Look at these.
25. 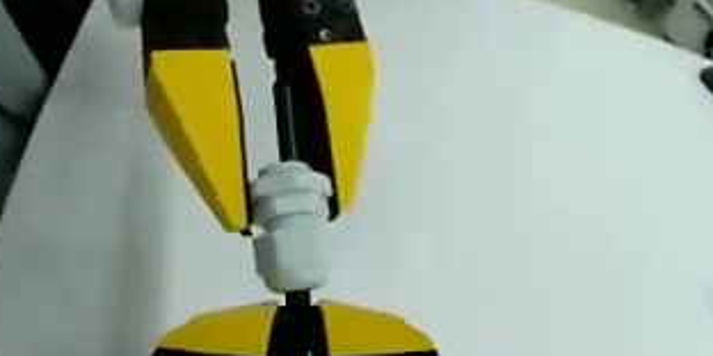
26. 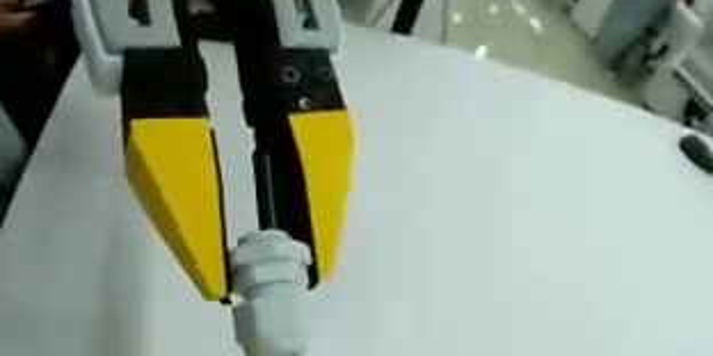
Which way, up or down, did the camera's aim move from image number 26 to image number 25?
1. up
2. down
2
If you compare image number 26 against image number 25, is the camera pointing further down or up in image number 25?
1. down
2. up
1
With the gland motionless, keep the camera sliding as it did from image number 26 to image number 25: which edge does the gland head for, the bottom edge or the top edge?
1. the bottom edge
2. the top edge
2
